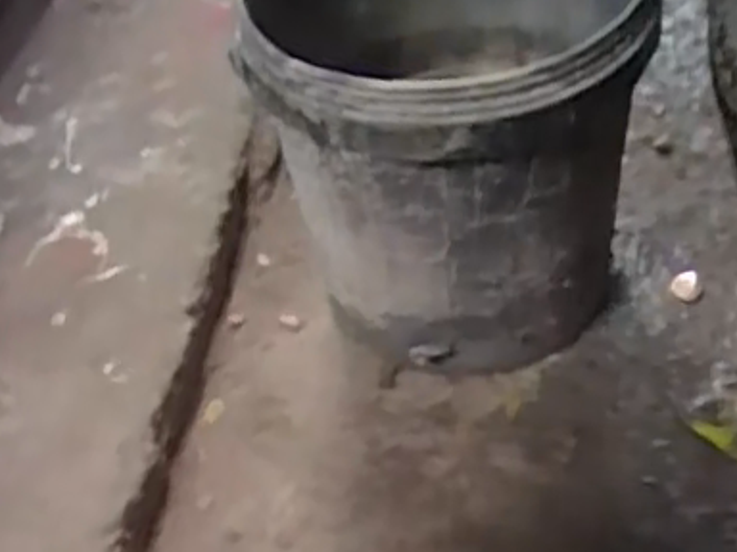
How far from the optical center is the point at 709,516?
2.605ft

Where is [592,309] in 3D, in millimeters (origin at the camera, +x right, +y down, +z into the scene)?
(181, 27, 874)

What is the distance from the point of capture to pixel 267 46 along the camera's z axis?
73.2 centimetres

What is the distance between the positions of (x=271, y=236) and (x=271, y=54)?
342 mm

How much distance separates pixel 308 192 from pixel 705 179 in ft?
1.383

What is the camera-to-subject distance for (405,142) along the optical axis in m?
0.698

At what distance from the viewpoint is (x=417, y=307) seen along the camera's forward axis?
32.87 inches

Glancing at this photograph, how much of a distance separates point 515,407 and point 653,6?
33.9 cm

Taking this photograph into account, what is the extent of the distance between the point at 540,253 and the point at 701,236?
23.4cm

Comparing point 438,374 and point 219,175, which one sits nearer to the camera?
point 438,374

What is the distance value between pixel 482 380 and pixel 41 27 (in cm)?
70.0

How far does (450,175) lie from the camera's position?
71.5 cm

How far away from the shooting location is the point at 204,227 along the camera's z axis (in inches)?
39.69

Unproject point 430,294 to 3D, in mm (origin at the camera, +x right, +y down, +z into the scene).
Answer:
(46, 13, 807)

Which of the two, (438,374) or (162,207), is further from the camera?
(162,207)

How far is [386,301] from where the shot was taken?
84.0 centimetres

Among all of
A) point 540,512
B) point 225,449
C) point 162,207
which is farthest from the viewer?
point 162,207

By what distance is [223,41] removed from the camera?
1104mm

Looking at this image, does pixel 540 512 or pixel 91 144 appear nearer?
pixel 540 512

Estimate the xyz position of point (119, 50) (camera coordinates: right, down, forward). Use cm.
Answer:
(-27.3, -24.9, 123.5)

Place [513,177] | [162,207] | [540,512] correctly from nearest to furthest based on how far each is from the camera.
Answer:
[513,177]
[540,512]
[162,207]

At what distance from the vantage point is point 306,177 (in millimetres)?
798

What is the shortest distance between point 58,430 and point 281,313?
0.673 feet
